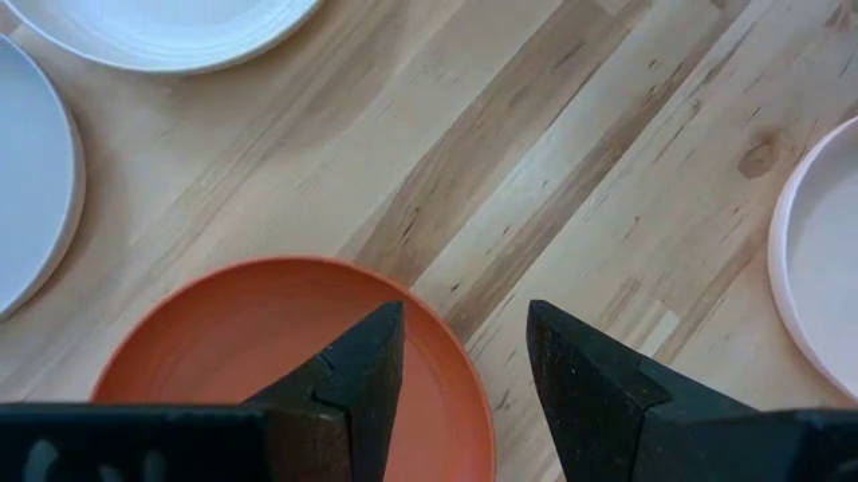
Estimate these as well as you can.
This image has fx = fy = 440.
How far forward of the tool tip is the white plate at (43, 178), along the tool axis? 13.9 cm
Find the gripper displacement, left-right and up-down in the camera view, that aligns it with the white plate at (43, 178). left 22.6 cm, then up 0.9 cm
